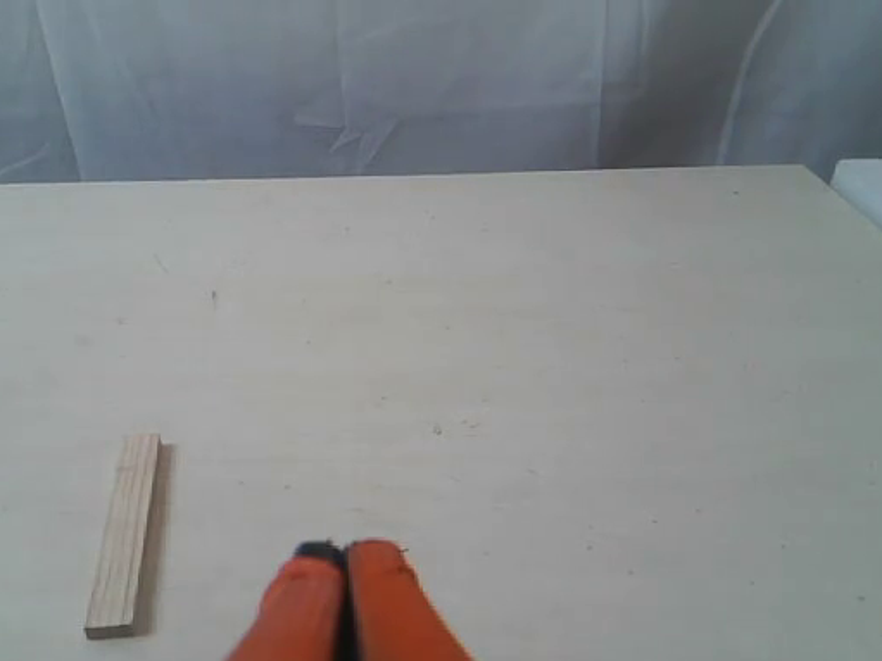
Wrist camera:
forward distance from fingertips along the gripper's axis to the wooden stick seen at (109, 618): 16.8 cm
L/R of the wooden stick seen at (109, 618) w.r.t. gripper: Left
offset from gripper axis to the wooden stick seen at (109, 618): Left: 8.8 cm and down: 12.4 cm
